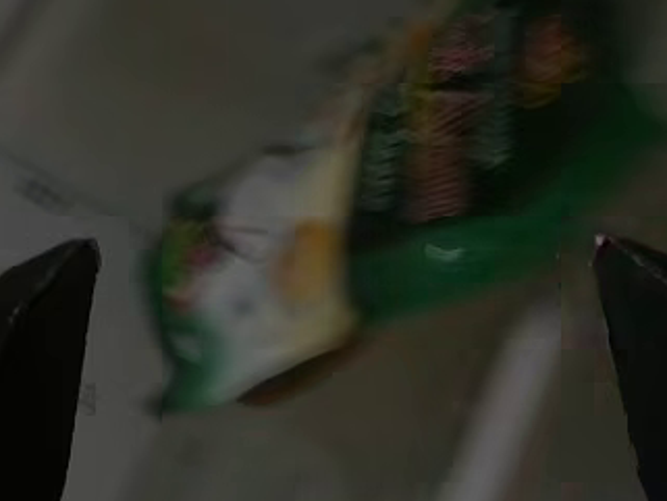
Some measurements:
[request] Depth estimate for the spot at pixel <620, 352>, please. Answer in centimetres.
[reply] About 10.6 centimeters from the camera.
[request] Give the depth of the spot at pixel <32, 262> relative to the camera. Answer in centimetres.
[reply] 9.8 centimeters from the camera.
[request] Let me know the depth of the spot at pixel <25, 77>. Answer in centimetres.
[reply] That's 39.7 centimeters.
[request] Next, the distance between the spot at pixel <204, 344> and the spot at pixel <32, 262>. Answer in centimetres.
[reply] Roughly 13.9 centimeters in a straight line.
[request] farther from camera: the spot at pixel <204, 344> or the spot at pixel <661, 314>?
[reply] The spot at pixel <204, 344> is farther.
[request] Let me check the distance from the spot at pixel <215, 337> to the spot at pixel <661, 314>. Answer in centimetres.
[reply] Roughly 15.3 centimeters in a straight line.
